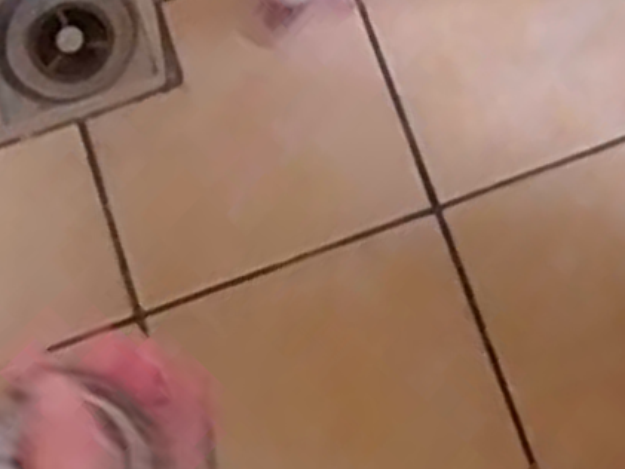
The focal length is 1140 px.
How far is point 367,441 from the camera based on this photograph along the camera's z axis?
1.749 feet

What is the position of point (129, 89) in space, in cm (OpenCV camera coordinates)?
(-9.0, -7.2, 57.1)

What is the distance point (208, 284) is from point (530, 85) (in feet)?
0.597

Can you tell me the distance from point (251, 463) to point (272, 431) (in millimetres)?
17

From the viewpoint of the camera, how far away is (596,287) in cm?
53.4

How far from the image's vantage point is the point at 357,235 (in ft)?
1.789

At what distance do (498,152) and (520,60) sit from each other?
4.8cm

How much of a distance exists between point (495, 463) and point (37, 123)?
27.4 cm

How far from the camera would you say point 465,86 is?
55.0 centimetres

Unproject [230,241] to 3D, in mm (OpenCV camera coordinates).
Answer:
(-38, 3, 552)

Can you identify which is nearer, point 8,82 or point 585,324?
point 585,324

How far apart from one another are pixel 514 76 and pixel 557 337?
0.128m

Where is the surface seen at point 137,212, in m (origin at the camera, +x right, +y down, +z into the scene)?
(-0.083, -0.011, 0.558)

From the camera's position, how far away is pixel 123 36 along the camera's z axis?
57.7 centimetres

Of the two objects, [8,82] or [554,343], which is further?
[8,82]

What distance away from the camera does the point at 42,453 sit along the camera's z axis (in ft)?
1.099

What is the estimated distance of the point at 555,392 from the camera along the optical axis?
1.729 feet

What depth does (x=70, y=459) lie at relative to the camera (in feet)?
1.105

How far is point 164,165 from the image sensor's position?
56.1cm

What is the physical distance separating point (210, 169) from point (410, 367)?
135 millimetres
